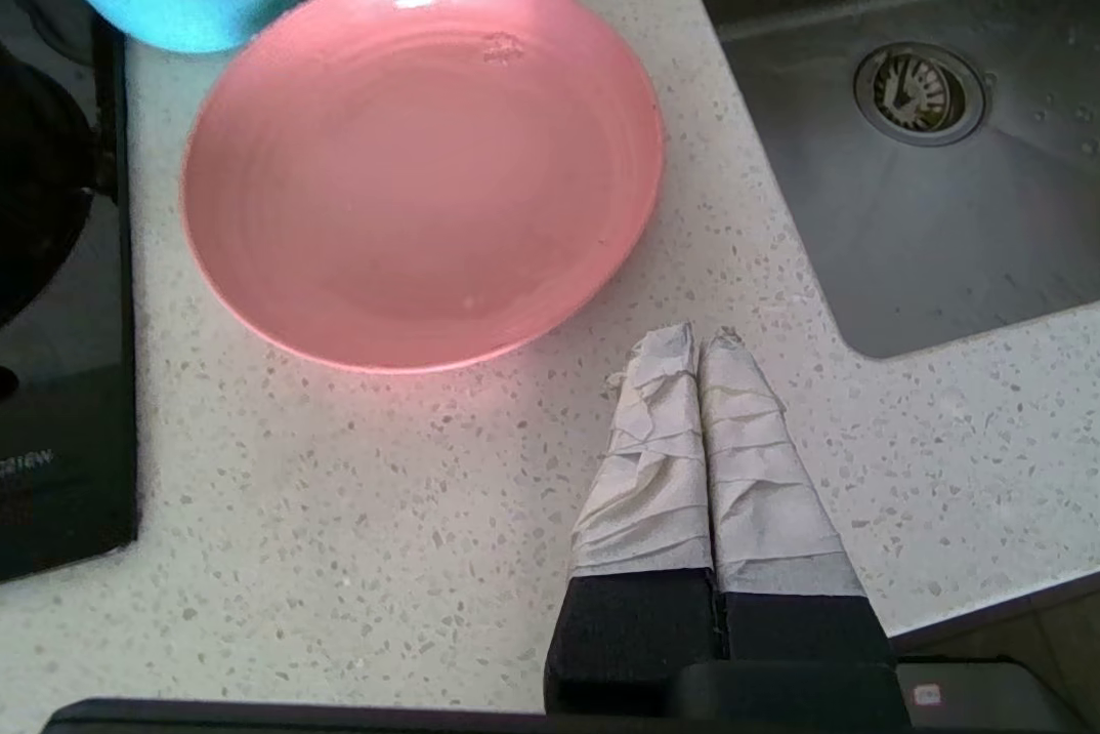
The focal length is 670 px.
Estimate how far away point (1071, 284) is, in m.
0.523
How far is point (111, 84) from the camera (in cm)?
31.1
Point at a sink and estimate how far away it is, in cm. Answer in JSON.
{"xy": [1001, 205], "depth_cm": 55.2}
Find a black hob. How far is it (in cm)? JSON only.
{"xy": [39, 338], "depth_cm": 26.7}
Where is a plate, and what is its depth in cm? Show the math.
Location: (418, 180)
Edges: (182, 186), (659, 186)
Apparent size = 659 - 182 = 477 px
Real size ≈ 18.9 cm
Distance = focal length * real size / apparent size = 670 * 18.9 / 477 = 26.5 cm
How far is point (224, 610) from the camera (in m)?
0.235
